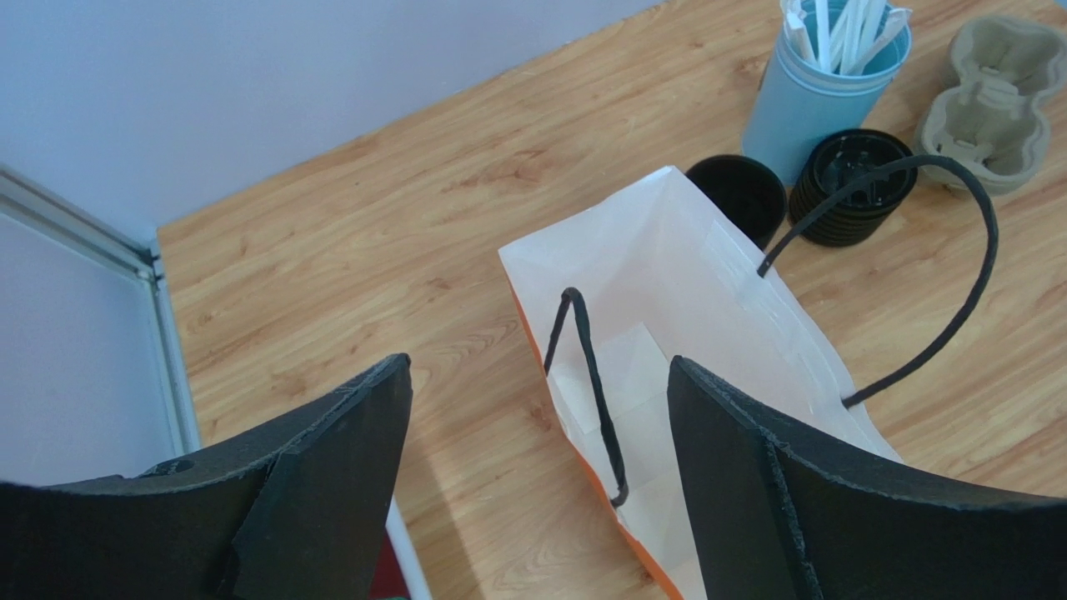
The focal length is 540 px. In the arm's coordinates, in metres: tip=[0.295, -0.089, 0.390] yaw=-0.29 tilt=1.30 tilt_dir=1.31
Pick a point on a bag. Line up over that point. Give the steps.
Bag: pixel (602, 261)
Going straight down, the gripper lands at: (590, 497)
Error right in the image ≈ 0.020 m
Error up in the image ≈ 0.128 m
Image right, in the arm's axes = (cos(yaw), sin(yaw)) = (cos(-0.29), sin(-0.29)) = (0.958, -0.286)
Image up, in the arm's axes = (-sin(yaw), cos(yaw)) = (0.286, 0.958)
Move = error right × image right + error up × image up = 0.020 × (0.958, -0.286) + 0.128 × (0.286, 0.958) = (0.056, 0.117) m
New position = tip + move = (0.295, -0.089) + (0.056, 0.117) = (0.351, 0.028) m
Length of the move = √(0.056² + 0.117²) = 0.130 m
Lined up to begin with (within 0.02 m)? 0.130 ≥ 0.02, so no
